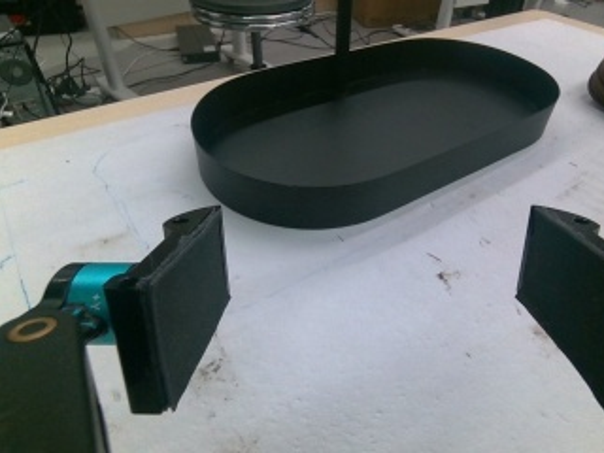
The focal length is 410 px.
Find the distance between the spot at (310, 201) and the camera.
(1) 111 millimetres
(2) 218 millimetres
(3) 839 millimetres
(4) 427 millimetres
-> 2
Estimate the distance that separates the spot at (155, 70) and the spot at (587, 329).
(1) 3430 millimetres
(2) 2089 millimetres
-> 2
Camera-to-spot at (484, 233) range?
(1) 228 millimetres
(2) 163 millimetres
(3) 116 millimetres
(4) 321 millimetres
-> 1
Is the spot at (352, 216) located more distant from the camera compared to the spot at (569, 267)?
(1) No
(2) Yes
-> 2
